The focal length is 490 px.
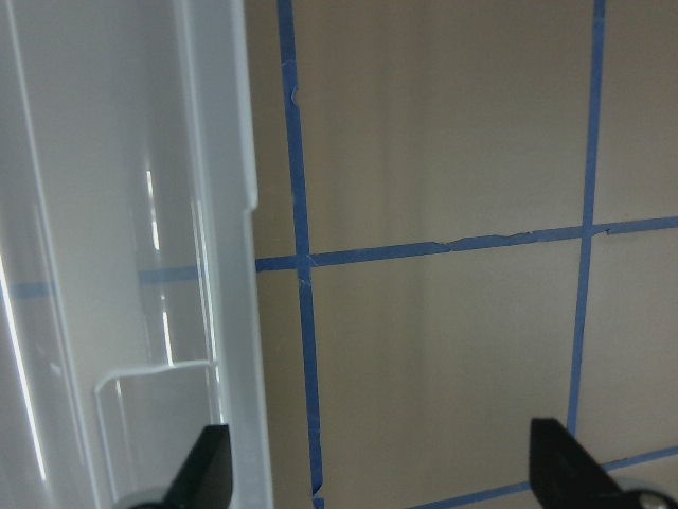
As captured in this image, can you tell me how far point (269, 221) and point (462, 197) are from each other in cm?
14.8

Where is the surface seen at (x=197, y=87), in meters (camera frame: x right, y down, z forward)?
(-0.095, -0.106, 0.316)

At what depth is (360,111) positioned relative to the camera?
0.34 meters

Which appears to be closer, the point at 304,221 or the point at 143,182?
the point at 143,182

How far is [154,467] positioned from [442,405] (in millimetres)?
234

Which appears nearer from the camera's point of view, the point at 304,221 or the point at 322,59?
the point at 322,59

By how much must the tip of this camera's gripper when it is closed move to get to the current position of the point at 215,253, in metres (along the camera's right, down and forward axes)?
(-0.102, -0.058, 0.185)

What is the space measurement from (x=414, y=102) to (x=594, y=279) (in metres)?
0.22

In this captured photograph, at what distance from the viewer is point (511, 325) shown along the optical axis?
1.356 feet

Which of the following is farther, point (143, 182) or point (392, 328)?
point (392, 328)

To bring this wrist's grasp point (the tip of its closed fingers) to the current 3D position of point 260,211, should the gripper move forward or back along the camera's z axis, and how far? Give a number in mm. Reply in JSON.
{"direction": "forward", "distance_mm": 185}

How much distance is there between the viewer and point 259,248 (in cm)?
35.0

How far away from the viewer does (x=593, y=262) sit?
16.44 inches

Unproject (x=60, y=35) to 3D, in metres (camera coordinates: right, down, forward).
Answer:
(-0.171, -0.130, 0.292)

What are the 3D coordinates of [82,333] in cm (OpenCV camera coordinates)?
(-18.1, 5.7, 33.6)

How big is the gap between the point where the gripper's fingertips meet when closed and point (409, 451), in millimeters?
286

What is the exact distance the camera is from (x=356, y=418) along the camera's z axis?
0.40 m

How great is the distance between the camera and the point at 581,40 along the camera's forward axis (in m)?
0.37

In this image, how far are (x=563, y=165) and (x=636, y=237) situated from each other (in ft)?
0.33

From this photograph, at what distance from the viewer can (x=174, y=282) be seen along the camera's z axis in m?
0.34

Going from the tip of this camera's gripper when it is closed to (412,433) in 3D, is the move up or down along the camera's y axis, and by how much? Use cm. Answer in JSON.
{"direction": "down", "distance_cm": 9.5}

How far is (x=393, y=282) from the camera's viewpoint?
1.246 feet

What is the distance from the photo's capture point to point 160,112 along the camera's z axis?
1.034 ft

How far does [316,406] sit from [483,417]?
151 millimetres

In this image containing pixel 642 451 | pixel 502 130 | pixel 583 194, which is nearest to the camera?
pixel 502 130

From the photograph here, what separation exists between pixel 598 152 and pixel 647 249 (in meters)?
0.10

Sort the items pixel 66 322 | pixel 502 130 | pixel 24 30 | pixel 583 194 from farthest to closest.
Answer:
pixel 583 194 → pixel 502 130 → pixel 66 322 → pixel 24 30
